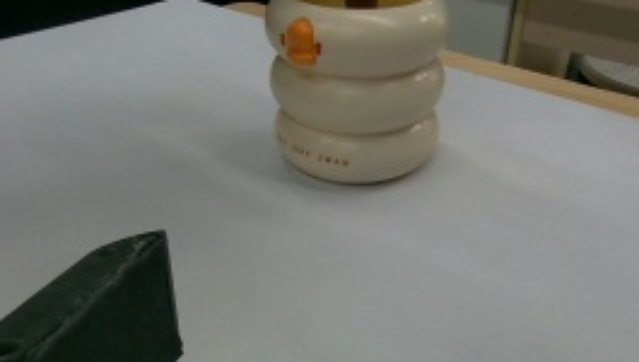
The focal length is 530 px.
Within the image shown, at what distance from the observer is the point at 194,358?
0.208m

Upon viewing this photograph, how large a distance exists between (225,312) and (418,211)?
0.392 ft

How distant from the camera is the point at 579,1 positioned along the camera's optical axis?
4.361 feet

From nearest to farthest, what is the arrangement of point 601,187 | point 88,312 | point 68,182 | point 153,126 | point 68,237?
point 88,312, point 68,237, point 601,187, point 68,182, point 153,126

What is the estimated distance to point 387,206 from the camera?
0.292 m

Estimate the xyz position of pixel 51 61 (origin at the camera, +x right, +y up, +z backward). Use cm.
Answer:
(-23.8, 10.6, -50.1)

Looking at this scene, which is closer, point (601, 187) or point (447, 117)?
point (601, 187)

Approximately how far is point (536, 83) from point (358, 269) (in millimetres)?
321

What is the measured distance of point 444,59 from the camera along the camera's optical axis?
20.94 inches

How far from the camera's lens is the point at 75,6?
102.6 centimetres

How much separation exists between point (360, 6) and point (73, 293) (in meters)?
0.250

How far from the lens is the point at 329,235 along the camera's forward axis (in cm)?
27.1

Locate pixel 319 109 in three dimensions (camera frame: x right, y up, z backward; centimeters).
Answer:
(0.1, 3.7, -28.4)

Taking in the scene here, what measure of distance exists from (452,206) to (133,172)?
0.632 feet

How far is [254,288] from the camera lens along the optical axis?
24.0 cm

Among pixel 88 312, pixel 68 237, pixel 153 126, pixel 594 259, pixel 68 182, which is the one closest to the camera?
pixel 88 312

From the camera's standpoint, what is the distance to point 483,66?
51.8 centimetres

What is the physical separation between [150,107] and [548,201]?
0.292 metres

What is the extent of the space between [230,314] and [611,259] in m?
0.185

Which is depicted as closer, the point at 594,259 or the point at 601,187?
the point at 594,259

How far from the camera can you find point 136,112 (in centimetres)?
40.6

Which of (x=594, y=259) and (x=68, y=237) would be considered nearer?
(x=594, y=259)

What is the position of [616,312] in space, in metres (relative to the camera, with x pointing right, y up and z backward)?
(0.131, -0.058, -0.216)
